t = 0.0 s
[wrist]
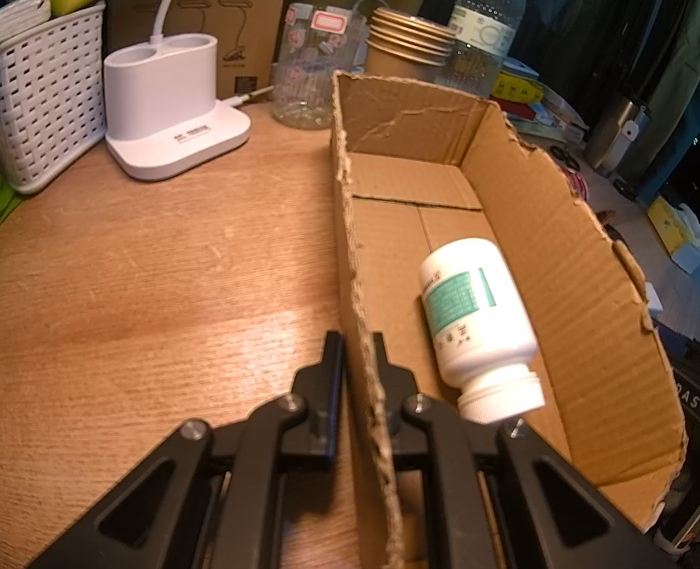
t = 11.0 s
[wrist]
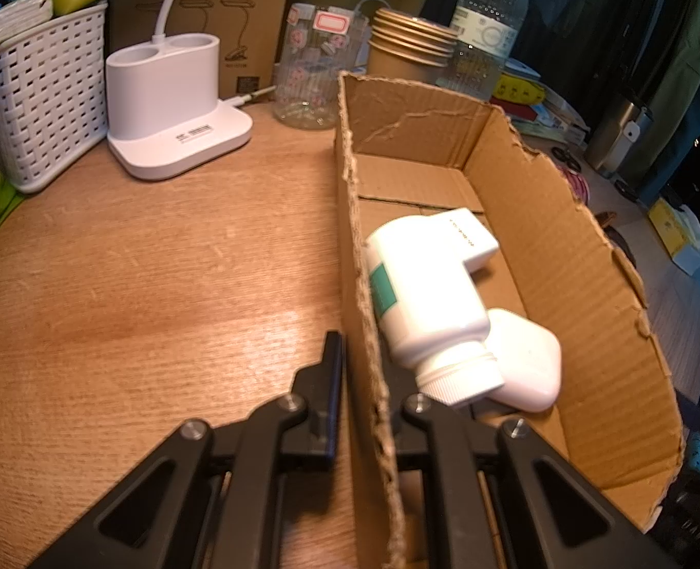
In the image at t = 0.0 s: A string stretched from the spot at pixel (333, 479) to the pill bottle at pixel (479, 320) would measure 3 in.
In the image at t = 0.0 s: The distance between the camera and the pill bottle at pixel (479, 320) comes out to 4 in.
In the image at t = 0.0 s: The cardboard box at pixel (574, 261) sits 5 in from the camera.
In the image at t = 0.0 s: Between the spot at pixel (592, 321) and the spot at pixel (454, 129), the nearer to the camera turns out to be the spot at pixel (592, 321).
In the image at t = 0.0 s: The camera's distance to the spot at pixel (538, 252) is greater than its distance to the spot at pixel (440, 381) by 1 in.
